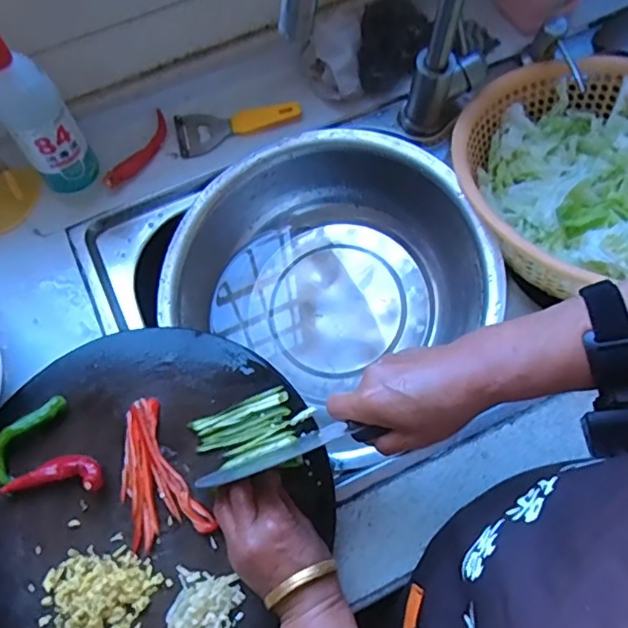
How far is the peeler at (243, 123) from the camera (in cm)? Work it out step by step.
Edge pixels: (176, 131), (301, 115)
Actual size ≈ 15.0 cm
Apparent size = √((301 − 176)² + (131 − 115)²) = 126 px
Focal length ≈ 570 px
Depth = focal length × actual size / apparent size = 570 × 15.0 / 126 = 67.9 cm
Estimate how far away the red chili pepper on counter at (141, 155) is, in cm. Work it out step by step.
Edge pixels: (164, 118), (109, 188)
Actual size ≈ 10.3 cm
Apparent size = √((164 − 109)² + (188 − 118)²) = 89 px
Depth = focal length × actual size / apparent size = 570 × 10.3 / 89 = 66.0 cm
